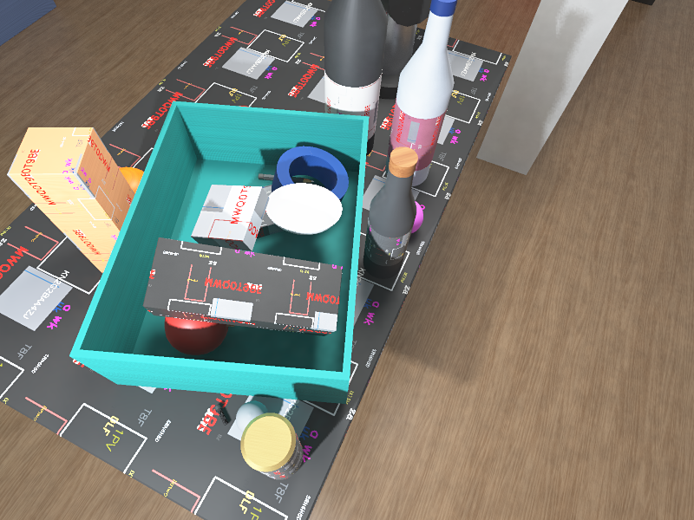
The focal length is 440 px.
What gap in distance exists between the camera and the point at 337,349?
23.53 inches

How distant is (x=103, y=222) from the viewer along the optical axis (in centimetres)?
53.8

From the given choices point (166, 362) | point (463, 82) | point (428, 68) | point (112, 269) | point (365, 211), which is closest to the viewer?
point (166, 362)

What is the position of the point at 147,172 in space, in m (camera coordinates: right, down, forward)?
(-0.271, -0.120, 0.593)

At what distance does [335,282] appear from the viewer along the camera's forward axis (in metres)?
0.514

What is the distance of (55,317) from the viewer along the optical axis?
2.004 ft

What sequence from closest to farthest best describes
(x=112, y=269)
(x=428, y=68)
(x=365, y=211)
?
(x=112, y=269) < (x=428, y=68) < (x=365, y=211)

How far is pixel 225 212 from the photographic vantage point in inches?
21.97

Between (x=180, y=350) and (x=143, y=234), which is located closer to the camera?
(x=180, y=350)

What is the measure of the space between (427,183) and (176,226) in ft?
1.384

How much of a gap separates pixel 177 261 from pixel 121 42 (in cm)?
246.3

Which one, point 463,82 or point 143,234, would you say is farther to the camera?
point 463,82

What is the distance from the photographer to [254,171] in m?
0.751

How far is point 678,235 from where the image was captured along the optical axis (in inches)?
72.68

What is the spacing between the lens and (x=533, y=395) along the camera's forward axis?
149.1 cm

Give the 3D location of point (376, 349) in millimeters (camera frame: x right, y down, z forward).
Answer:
(41, 124, 603)

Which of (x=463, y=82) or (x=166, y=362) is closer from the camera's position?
(x=166, y=362)

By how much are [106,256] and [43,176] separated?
17.0 cm

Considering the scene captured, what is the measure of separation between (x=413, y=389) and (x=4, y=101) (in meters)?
2.331

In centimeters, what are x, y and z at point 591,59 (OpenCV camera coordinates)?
(82.8, -68.1, 147.5)

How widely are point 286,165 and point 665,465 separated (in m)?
1.557

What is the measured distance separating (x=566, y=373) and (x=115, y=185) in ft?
5.029

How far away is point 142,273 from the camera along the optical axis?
1.956 feet
